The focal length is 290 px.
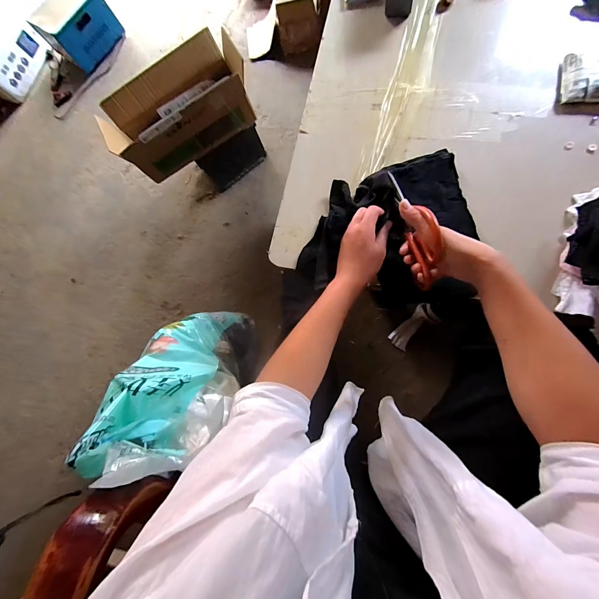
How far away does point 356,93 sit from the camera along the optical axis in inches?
22.21

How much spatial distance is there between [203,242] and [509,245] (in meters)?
0.93

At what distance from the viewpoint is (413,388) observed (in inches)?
33.34

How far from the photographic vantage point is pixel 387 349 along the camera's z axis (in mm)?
889

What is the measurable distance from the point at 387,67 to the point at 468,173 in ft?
0.88

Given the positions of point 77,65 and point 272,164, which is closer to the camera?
point 272,164

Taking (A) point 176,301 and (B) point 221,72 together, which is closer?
(B) point 221,72

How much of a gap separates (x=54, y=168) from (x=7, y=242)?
0.40 meters

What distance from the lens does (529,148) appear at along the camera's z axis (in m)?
0.48

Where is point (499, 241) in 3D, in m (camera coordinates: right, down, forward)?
(0.321, -0.093, 0.465)

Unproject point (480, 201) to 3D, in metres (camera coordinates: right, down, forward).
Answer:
(0.299, -0.163, 0.479)

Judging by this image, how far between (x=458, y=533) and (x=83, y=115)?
5.729 feet

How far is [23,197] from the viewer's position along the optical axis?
1.22m

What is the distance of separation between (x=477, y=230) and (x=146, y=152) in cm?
83.8

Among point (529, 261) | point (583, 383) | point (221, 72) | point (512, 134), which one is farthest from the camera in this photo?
point (221, 72)

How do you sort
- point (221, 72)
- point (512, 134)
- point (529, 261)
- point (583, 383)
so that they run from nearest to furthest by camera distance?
point (583, 383), point (529, 261), point (512, 134), point (221, 72)

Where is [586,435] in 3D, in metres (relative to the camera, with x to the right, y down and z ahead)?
(0.262, 0.124, 0.264)

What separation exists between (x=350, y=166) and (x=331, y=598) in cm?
56.5

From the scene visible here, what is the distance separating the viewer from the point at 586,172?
458 mm

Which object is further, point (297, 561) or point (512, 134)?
point (512, 134)

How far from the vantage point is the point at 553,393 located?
0.28 metres

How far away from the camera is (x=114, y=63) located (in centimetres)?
123.9

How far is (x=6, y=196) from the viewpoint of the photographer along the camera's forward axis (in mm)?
1226
